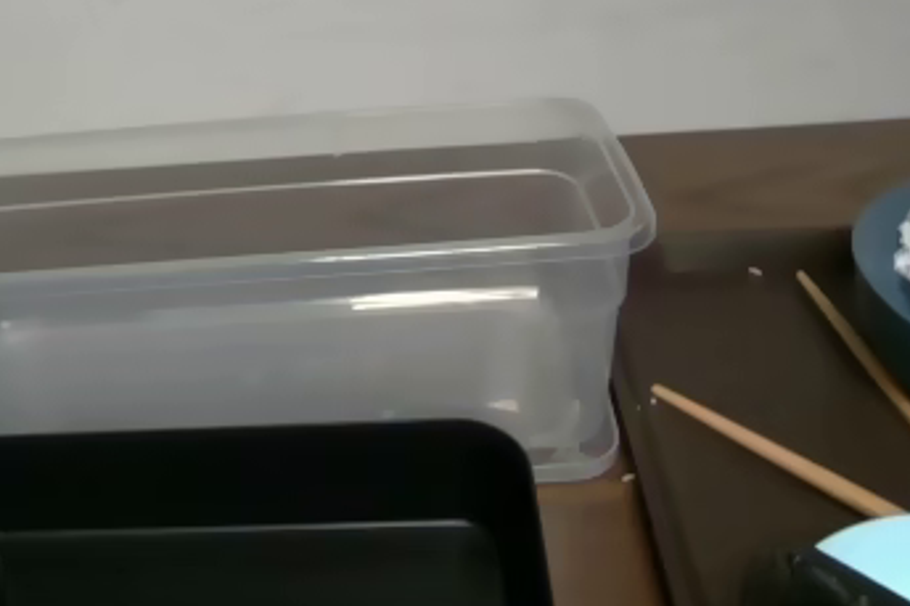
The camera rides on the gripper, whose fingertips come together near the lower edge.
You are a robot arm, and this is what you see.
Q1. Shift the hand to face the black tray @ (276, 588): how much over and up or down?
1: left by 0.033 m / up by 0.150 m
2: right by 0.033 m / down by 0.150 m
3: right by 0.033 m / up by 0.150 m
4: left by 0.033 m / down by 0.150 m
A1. 4: left by 0.033 m / down by 0.150 m

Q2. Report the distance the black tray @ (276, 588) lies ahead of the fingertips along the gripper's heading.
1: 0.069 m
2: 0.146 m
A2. 2: 0.146 m

